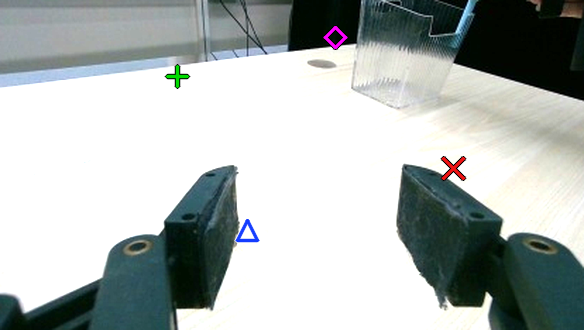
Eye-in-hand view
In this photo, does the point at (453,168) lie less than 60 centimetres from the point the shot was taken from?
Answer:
Yep
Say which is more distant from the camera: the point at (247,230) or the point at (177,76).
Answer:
The point at (177,76)
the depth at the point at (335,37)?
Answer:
~138.0 centimetres
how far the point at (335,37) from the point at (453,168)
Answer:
~125.4 centimetres
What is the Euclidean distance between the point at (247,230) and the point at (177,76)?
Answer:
~29.0 centimetres
